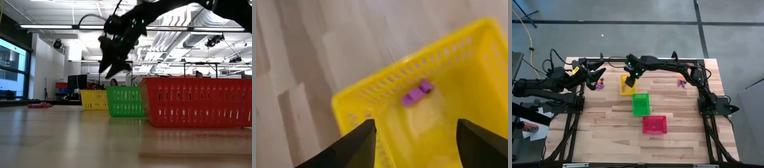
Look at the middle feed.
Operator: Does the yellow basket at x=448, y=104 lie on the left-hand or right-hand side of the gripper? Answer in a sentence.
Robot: The lateral correction needed for the yellow basket at x=448, y=104 is to the right.
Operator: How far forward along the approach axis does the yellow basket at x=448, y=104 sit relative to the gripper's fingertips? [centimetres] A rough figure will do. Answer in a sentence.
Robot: The axial distance from the jaws to the yellow basket at x=448, y=104 is 10 cm.
